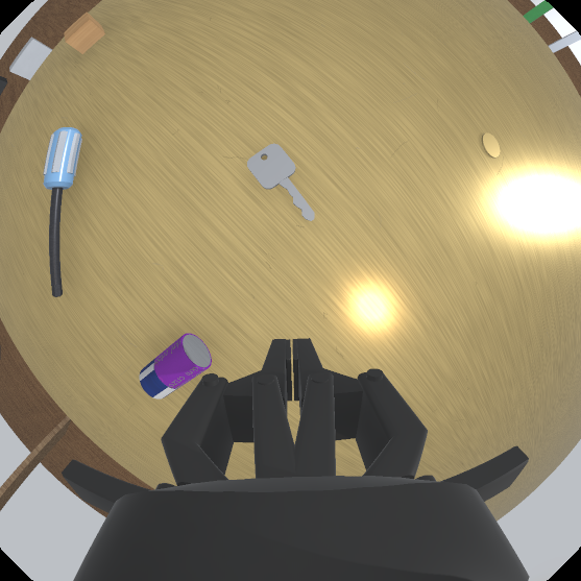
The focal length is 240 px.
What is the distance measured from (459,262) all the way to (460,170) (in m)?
0.066

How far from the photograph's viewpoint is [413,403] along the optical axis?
0.166 m

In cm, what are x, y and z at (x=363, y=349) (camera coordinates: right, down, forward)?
(4.9, 4.0, 15.3)

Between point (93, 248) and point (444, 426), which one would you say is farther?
point (444, 426)

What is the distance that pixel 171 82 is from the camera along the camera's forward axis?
109mm

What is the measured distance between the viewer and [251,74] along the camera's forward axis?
11.1cm

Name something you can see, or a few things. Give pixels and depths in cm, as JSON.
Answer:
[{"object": "coin", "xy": [490, 145], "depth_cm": 11.6}, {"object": "key", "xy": [277, 174], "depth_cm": 12.5}, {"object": "battery", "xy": [175, 366], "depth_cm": 12.7}, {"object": "screwdriver", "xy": [59, 179], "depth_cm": 10.3}]

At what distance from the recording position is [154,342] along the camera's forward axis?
0.152 m

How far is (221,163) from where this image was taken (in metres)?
0.126

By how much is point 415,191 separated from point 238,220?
112 mm

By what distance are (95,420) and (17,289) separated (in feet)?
0.567

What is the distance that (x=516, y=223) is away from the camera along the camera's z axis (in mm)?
132

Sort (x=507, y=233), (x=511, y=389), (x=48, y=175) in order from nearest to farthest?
(x=48, y=175) < (x=507, y=233) < (x=511, y=389)

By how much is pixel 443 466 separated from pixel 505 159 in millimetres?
330

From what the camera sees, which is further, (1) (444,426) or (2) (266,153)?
(1) (444,426)

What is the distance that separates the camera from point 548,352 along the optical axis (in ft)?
0.535

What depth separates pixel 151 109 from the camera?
114mm

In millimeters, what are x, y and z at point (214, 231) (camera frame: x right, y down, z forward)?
(-45, -35, 135)
